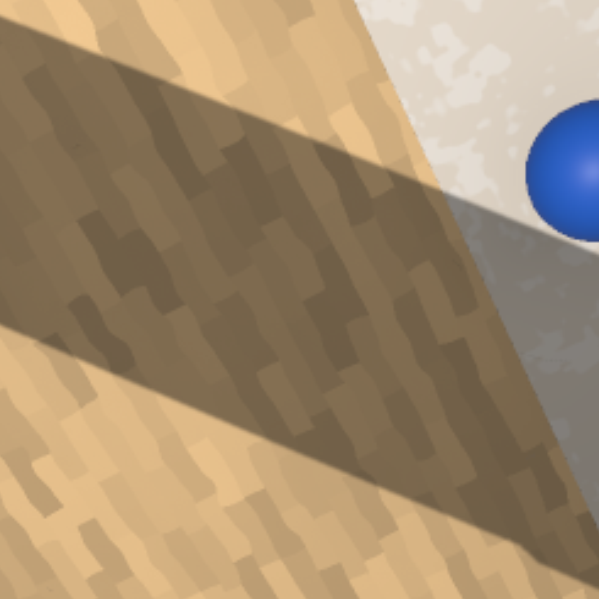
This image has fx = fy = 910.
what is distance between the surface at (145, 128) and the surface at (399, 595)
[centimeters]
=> 18.8 centimeters.
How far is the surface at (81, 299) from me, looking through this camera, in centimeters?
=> 28.6 centimeters.
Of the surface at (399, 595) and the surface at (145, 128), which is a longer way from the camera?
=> The surface at (399, 595).
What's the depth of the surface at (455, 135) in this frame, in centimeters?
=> 27.8 centimeters.
